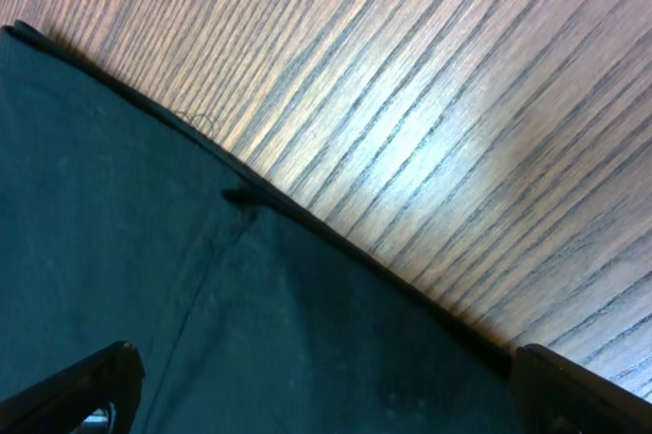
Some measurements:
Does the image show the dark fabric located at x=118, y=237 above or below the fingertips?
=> above
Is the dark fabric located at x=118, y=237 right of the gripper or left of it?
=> left
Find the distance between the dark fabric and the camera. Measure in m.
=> about 0.195 m
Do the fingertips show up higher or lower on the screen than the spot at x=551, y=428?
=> higher
